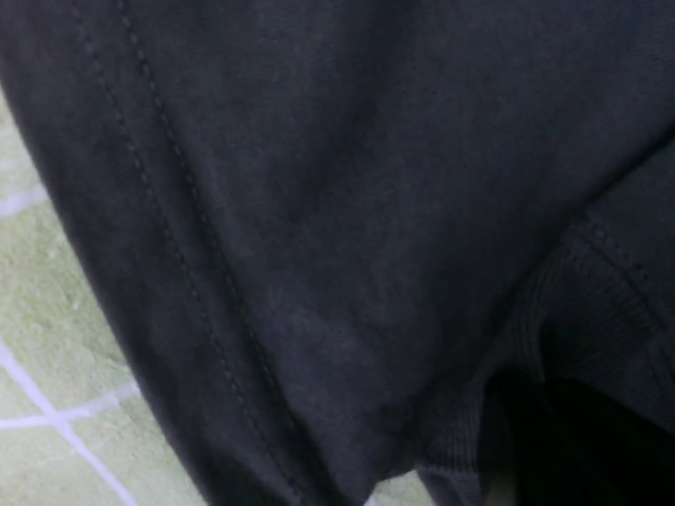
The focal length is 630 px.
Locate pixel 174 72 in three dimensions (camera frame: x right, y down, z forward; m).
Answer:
(-0.025, -0.028, 0.097)

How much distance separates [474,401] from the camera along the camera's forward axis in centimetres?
12.2

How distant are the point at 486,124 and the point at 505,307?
3.5cm

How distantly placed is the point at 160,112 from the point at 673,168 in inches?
3.35

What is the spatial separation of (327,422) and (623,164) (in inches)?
2.81

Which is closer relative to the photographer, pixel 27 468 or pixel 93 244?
pixel 93 244

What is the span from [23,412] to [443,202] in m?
0.091

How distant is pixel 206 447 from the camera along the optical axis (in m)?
0.120

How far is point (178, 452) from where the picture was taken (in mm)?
122

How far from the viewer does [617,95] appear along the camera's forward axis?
0.107 meters

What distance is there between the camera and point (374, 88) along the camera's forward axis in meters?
0.102

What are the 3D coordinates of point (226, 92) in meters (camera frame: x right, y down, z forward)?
(-0.017, -0.025, 0.098)

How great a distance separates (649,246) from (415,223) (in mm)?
40

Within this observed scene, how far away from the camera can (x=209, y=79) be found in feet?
0.320

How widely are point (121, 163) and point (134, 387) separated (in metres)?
0.047

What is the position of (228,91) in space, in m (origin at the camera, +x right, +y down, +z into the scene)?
(-0.017, -0.025, 0.098)

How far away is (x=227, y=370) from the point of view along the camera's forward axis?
0.117 metres

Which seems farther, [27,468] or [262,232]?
[27,468]

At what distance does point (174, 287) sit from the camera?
0.110 m

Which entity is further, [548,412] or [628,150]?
[628,150]

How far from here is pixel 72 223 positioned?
0.338 feet
